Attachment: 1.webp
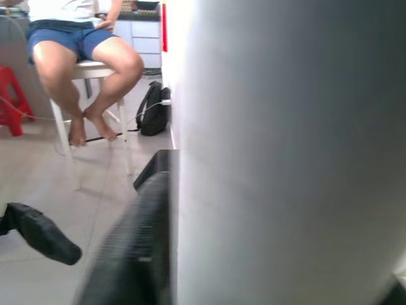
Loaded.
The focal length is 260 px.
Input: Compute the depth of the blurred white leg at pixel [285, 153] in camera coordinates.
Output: About 6.0 cm.
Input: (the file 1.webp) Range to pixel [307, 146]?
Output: About 7.5 cm.
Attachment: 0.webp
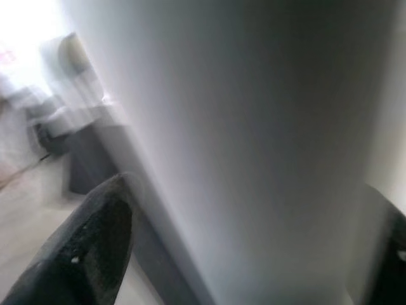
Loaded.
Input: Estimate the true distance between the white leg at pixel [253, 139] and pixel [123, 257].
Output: About 5.4 cm.
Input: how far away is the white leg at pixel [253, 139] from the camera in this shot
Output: About 6.5 cm.
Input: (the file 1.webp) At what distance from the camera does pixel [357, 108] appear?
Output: About 7.0 cm.
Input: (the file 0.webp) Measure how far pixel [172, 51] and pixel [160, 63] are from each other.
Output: About 0.7 cm.
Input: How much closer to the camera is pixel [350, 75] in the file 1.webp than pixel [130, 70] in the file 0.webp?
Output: 2.0 cm.
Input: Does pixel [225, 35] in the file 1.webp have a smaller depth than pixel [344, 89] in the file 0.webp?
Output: No.
